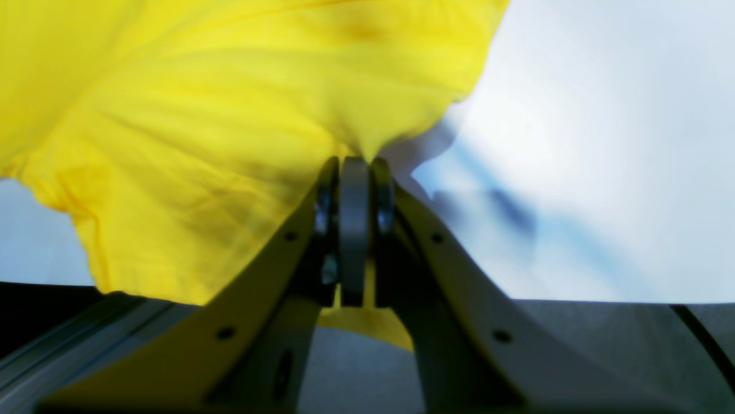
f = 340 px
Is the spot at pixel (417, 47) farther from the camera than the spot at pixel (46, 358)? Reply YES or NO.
NO

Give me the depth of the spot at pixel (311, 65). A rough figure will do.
Around 14 centimetres

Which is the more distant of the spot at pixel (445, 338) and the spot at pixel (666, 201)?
The spot at pixel (666, 201)

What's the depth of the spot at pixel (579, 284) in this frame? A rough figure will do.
Around 15 centimetres

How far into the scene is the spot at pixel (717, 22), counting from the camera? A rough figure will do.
Around 12 centimetres

